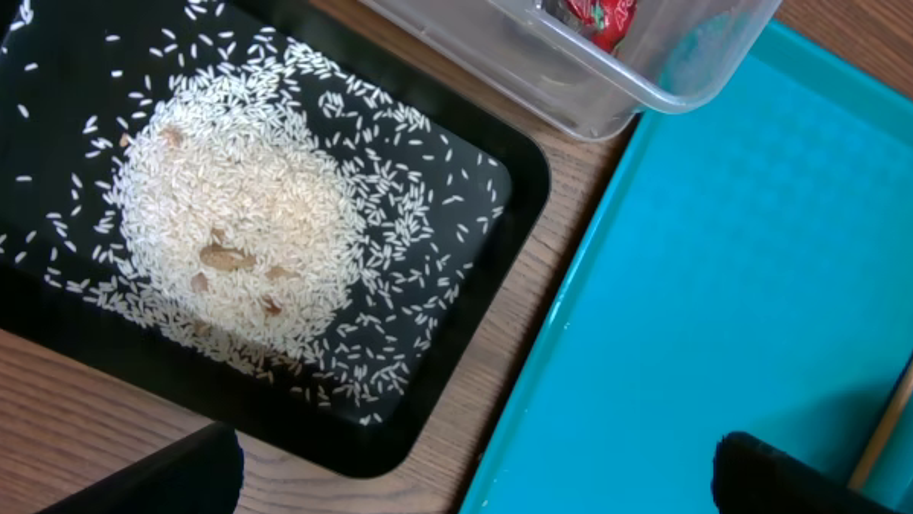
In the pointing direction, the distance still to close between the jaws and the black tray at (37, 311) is 13 centimeters.
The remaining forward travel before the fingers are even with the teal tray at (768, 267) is 20 centimeters.
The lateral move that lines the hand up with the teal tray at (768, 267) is 17 centimeters to the right.
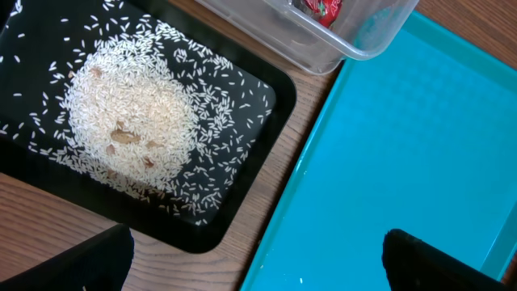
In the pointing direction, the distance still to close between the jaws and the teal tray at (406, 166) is 19 centimeters.
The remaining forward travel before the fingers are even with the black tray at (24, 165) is 13 centimeters.
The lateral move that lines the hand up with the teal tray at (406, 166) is 17 centimeters to the right.
